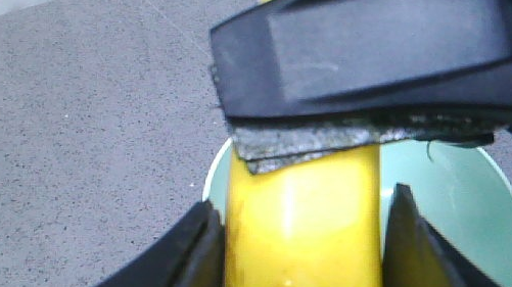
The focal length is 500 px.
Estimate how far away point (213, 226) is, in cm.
11.0
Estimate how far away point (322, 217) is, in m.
0.106
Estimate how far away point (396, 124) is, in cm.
11.2
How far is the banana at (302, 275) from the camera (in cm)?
11.0
